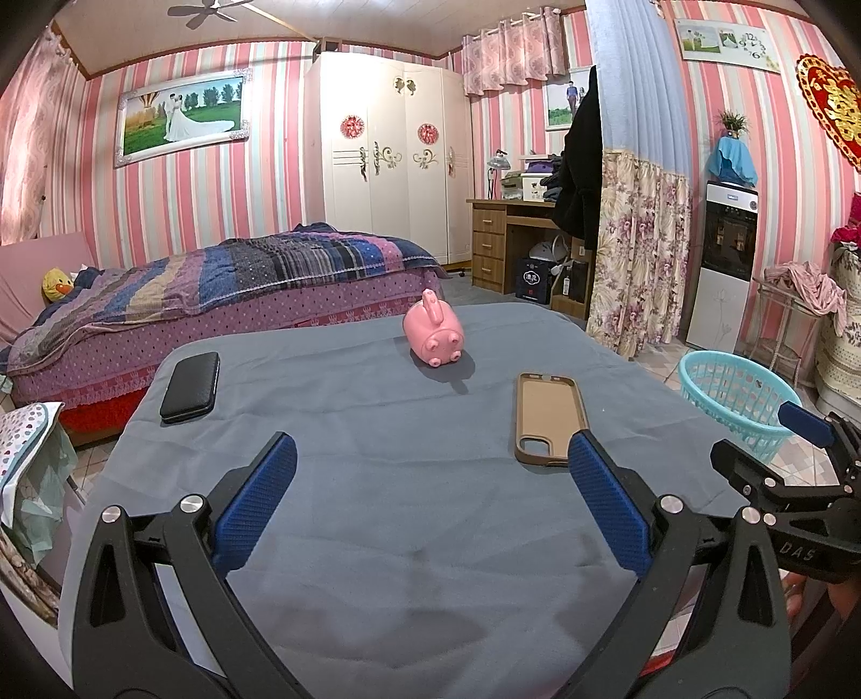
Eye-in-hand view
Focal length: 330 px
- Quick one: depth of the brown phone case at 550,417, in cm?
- 33.1 centimetres
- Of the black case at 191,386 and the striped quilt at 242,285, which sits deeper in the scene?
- The striped quilt
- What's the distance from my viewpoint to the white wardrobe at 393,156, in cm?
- 257.5 centimetres
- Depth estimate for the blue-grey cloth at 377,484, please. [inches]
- 10.2 inches
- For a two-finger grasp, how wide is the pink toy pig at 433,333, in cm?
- 9.5 centimetres
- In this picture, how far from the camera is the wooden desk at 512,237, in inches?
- 94.0 inches
